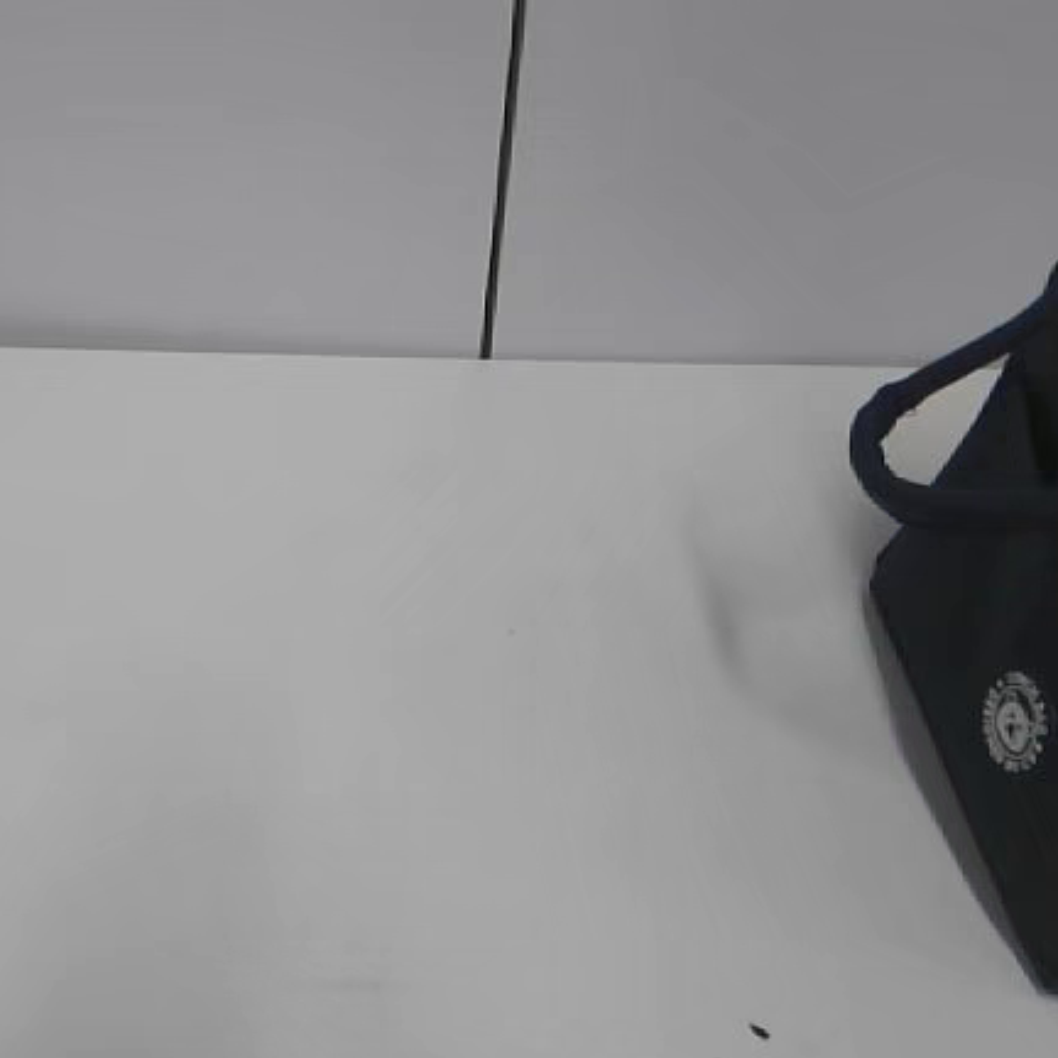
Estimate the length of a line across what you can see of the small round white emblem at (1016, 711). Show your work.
True span ≈ 3.3 cm
Edges: (1016, 672), (1016, 772)
Span in pixels = 772 − 672 = 100 px
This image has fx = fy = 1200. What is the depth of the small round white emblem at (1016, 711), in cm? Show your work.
Depth = focal length × true span / span in pixels = 1200 × 3.3 / 100 = 39.6 cm
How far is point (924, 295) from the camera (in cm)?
70.1
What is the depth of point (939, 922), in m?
0.400
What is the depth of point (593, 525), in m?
0.558
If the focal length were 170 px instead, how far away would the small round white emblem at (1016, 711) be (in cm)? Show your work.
Depth = focal length × true span / span in pixels = 170 × 3.3 / 100 = 5.6 cm
